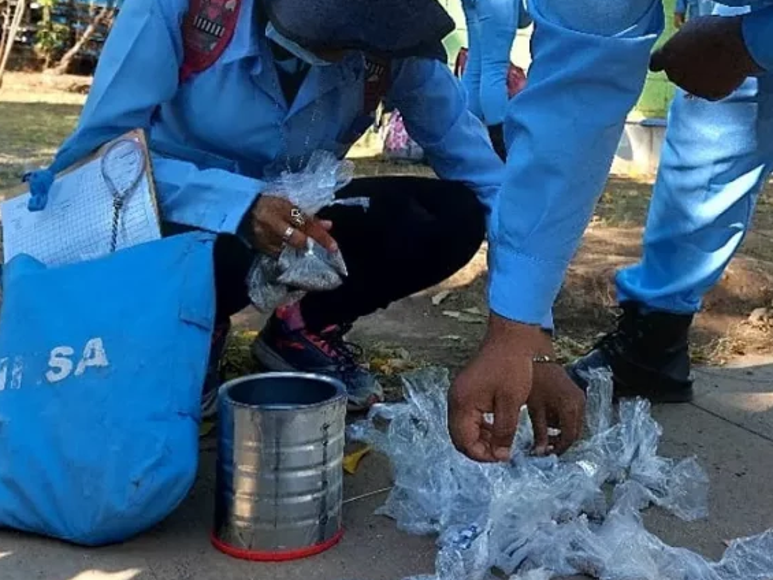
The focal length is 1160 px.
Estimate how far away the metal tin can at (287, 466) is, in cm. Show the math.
Opposite edges: (277, 371), (277, 561)
Real span ≈ 28.9 cm
Span in pixels = 561 - 371 = 190 px
Distance from the camera = focal length × real span / span in pixels = 1160 × 28.9 / 190 = 176.4 cm
